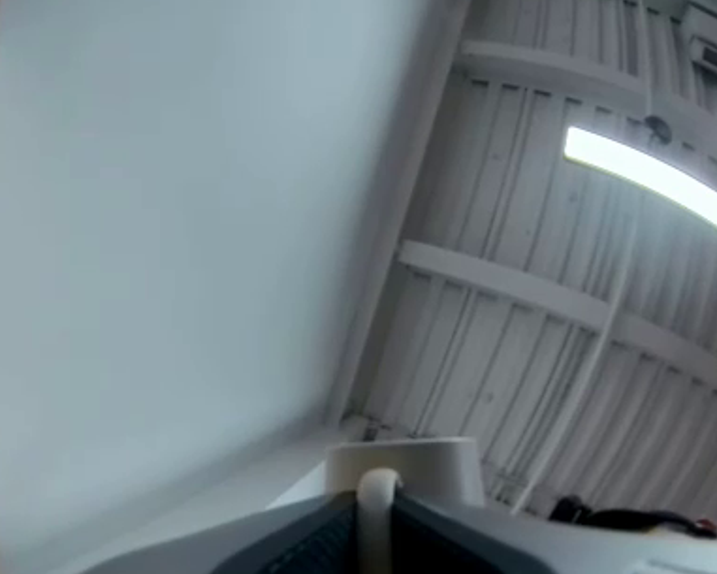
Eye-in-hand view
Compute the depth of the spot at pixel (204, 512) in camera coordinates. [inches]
29.3in

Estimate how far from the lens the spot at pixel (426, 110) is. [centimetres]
165.9cm

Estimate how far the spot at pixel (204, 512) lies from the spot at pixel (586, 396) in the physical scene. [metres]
2.141m

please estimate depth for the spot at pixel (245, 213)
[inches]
34.7in

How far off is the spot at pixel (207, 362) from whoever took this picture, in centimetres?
83.8cm

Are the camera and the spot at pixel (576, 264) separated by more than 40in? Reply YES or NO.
YES

